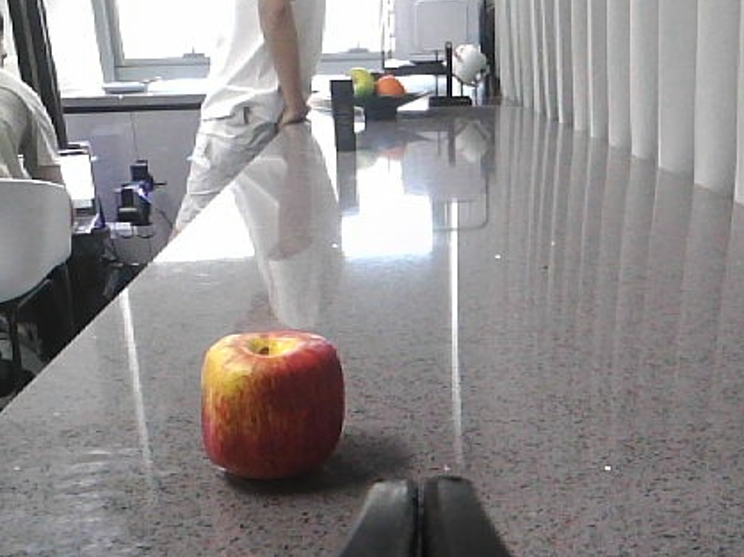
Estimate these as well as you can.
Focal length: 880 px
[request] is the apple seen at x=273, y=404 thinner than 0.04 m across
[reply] No
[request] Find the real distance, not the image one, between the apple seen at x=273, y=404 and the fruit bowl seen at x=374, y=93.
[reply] Approximately 2.10 m.
